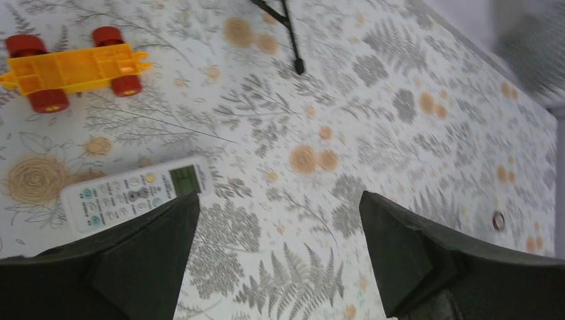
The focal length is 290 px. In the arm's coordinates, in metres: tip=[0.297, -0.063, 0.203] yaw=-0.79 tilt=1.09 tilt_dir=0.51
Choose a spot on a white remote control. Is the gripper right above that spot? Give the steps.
White remote control: at (102, 201)
Going straight down, the gripper lands at: (200, 202)
Offset right in the picture ≈ -0.093 m
Offset up in the picture ≈ -0.001 m
Picture right, in the arm's axes = (cos(yaw), sin(yaw)) = (cos(-0.79), sin(-0.79)) = (0.704, -0.710)
Picture up, in the arm's axes = (-sin(yaw), cos(yaw)) = (0.710, 0.704)
Move = offset right × picture right + offset up × picture up = -0.093 × (0.704, -0.710) + (-0.001) × (0.710, 0.704) = (-0.066, 0.065) m
New position = tip + move = (0.297, -0.063) + (-0.066, 0.065) = (0.231, 0.002) m
Distance to move = √((-0.066)² + 0.065²) = 0.093 m
Lined up (within 0.02 m)? 0.093 ≥ 0.02, so no
